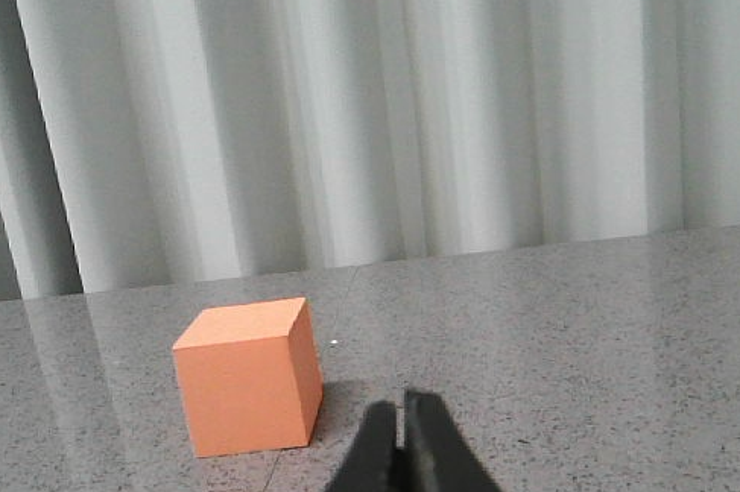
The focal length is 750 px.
Query: Determine whether the orange block at (249, 375) is narrower than 6 inches. True or false?
Result: True.
Query: In the actual world, the tabletop at (290, 486) is how far from the orange block at (249, 375)?
Result: About 2.4 inches.
